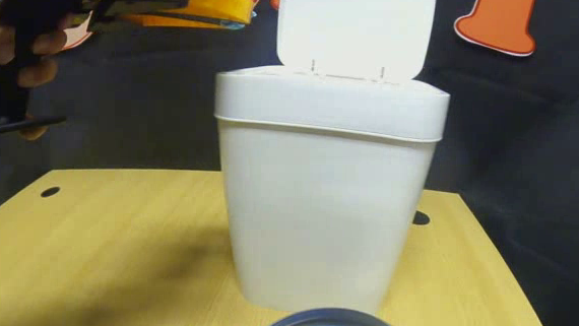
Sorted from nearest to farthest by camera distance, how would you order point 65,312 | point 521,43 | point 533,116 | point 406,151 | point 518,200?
point 406,151
point 65,312
point 521,43
point 533,116
point 518,200

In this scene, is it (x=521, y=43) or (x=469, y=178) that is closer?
(x=521, y=43)

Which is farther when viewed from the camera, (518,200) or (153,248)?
(518,200)

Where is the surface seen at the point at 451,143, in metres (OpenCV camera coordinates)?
(0.307, -0.057, 0.574)

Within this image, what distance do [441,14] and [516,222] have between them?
508mm

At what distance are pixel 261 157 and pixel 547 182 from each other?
58.8cm

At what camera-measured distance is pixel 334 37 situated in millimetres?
390

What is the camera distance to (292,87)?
0.24 meters

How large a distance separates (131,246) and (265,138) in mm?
335

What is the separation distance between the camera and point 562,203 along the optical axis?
1.585ft

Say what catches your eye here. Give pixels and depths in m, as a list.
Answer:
- white bin (326, 187): 0.269 m
- wooden desk (82, 278): 0.373 m

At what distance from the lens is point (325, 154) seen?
25.7 centimetres

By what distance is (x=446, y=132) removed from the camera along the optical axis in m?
0.56

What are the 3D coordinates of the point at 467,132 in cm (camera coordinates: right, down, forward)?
(33.0, -8.4, 55.1)

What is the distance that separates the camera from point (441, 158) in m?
0.60

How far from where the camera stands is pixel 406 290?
357mm

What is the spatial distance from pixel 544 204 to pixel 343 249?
0.52 m

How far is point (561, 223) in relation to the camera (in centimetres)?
48.4
